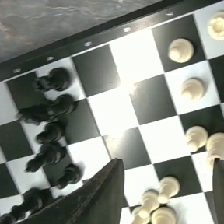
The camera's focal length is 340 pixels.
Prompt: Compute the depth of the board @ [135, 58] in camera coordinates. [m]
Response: 0.240 meters

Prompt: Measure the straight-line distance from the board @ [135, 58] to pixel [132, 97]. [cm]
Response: 2.9 centimeters

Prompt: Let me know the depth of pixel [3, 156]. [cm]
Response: 30.8 centimeters

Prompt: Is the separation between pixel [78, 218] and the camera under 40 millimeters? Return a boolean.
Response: false

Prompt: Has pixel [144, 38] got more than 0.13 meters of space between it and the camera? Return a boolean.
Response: true

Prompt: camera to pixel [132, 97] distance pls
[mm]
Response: 248 millimeters

